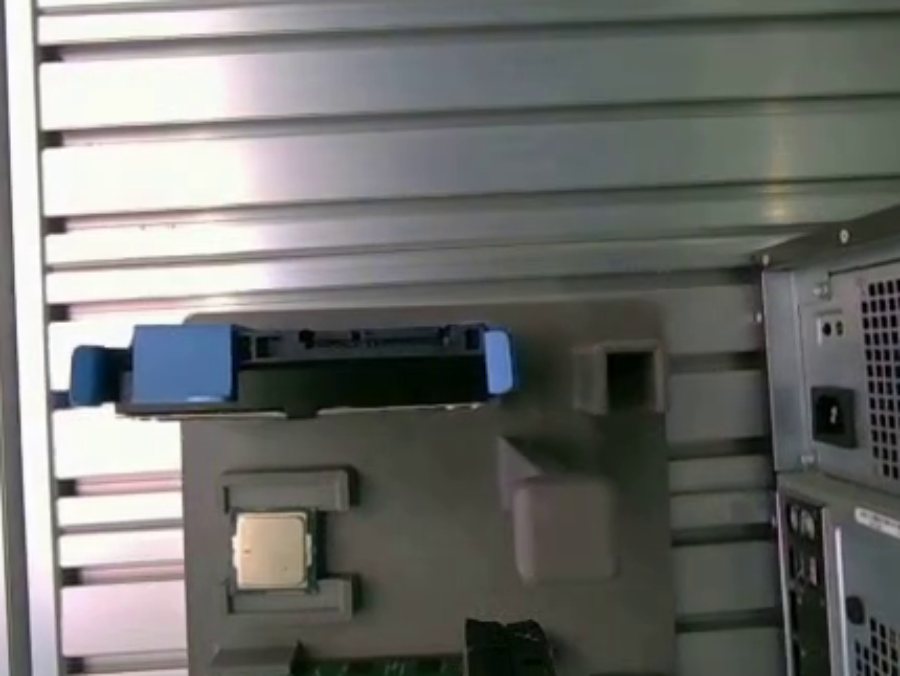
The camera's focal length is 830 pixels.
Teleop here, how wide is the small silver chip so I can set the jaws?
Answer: Approx. 0.033 m.
